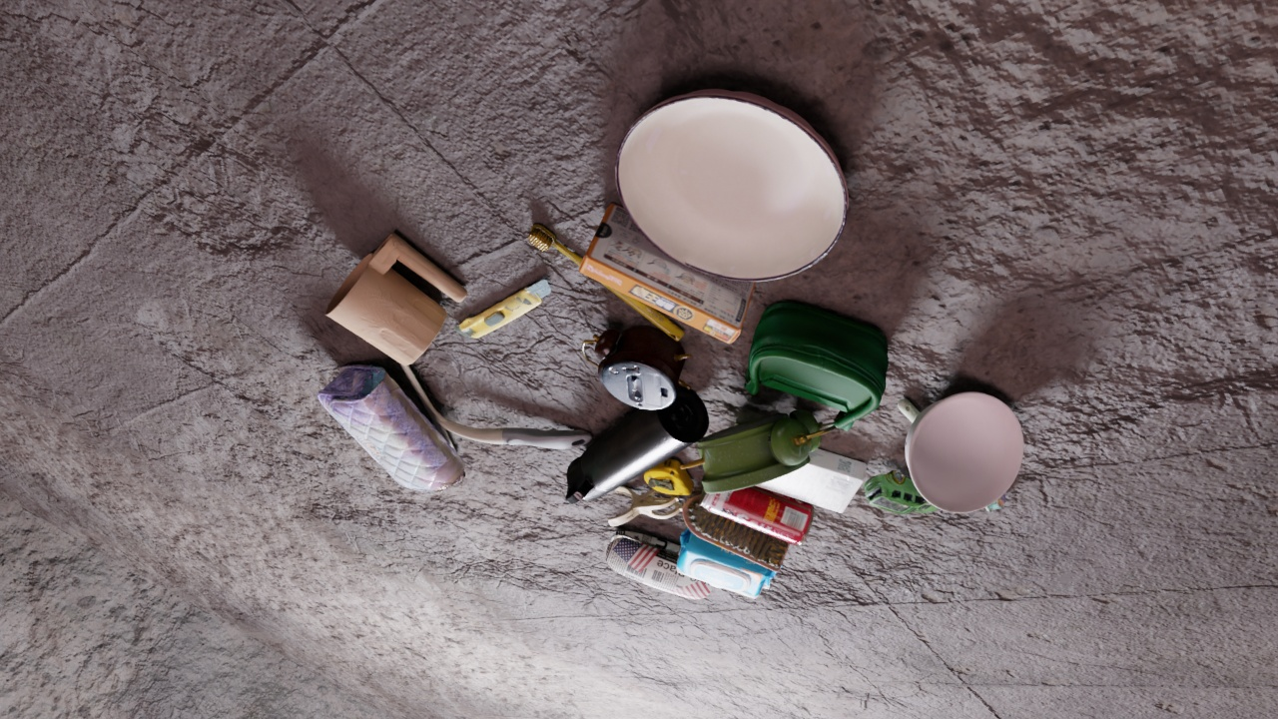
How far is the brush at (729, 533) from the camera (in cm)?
118.3
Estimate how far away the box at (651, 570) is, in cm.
132.0
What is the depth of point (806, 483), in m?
1.050
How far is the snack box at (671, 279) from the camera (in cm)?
82.7
